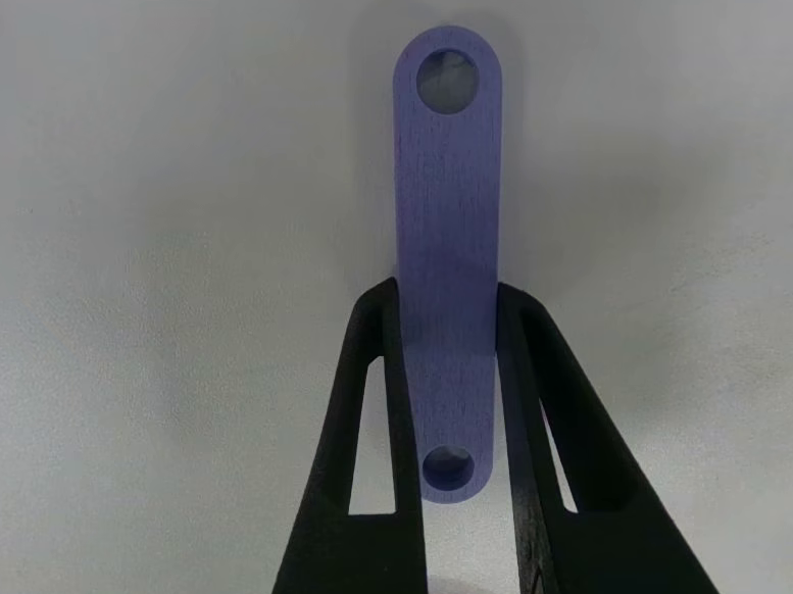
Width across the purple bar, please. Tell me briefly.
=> Somewhere near 1.7cm.
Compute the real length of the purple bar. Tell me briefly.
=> I make the purple bar about 8.2cm.
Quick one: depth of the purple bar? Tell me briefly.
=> 10.5cm or so.
